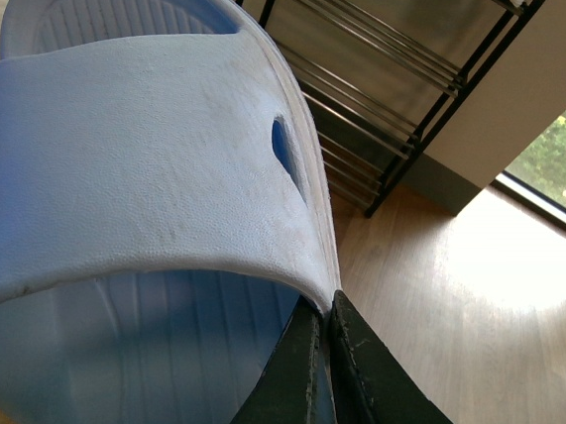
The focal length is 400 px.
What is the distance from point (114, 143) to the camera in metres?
0.077

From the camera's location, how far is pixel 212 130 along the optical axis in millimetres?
84

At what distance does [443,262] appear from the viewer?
36.87 inches

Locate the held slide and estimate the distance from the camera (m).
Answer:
(143, 152), 0.076 m

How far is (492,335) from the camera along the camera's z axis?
83.5 centimetres

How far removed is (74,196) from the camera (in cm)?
7.1

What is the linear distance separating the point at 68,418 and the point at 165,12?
13.5 centimetres

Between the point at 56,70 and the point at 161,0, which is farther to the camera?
the point at 161,0

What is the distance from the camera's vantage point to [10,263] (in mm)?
67

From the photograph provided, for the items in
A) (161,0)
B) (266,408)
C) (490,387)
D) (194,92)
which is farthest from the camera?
(490,387)

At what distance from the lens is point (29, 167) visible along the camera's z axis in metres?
0.076

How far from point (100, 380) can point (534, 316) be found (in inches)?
41.98

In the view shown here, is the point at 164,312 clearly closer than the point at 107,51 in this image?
No

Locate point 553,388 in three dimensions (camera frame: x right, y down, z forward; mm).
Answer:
(565, 370, 801)

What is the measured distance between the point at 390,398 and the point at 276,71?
88 mm

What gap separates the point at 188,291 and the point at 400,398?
10.1cm

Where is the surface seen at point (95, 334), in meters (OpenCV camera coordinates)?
(-0.066, 0.043, 0.138)

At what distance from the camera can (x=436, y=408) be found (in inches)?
2.46
